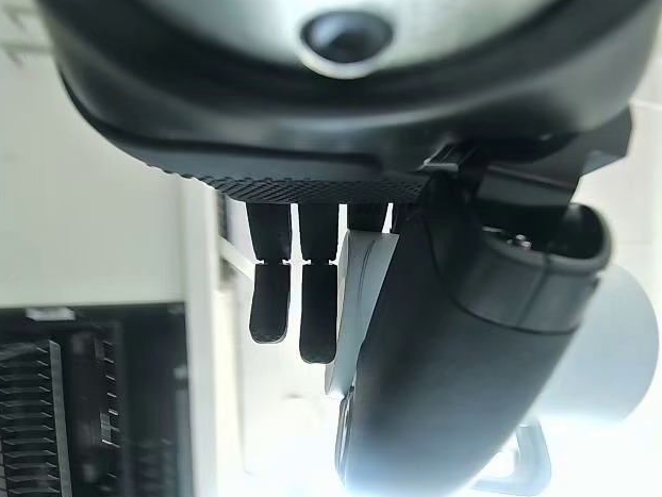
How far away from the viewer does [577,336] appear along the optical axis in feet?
0.316

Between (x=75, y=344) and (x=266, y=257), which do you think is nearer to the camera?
(x=266, y=257)

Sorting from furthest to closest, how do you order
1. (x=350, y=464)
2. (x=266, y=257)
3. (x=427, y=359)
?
1. (x=266, y=257)
2. (x=350, y=464)
3. (x=427, y=359)

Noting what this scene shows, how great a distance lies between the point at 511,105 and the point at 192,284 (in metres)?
0.552

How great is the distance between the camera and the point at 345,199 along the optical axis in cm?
12.4

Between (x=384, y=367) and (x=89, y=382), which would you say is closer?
(x=384, y=367)

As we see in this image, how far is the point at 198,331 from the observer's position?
0.529 m

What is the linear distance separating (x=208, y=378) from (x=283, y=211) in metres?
0.479

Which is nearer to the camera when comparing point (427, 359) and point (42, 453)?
point (427, 359)

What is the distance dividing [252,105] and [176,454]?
2.172 ft

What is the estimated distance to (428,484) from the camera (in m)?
0.078

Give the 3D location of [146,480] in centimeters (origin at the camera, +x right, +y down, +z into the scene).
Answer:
(-30.7, 38.6, 53.0)

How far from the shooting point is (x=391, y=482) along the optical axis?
8.2cm

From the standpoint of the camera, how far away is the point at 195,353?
532mm

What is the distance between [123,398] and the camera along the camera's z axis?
52.7 cm

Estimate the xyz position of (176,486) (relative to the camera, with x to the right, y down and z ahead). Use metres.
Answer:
(-0.262, 0.405, 0.539)

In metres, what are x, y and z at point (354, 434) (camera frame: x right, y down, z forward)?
(0.007, 0.052, 0.087)

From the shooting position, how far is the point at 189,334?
534mm

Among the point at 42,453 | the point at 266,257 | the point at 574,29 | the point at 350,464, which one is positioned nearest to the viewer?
the point at 574,29

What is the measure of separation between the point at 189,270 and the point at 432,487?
0.520 m

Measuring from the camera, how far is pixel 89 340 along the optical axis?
1.703ft

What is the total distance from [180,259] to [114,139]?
53.5 centimetres

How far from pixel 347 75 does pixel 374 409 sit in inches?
2.84
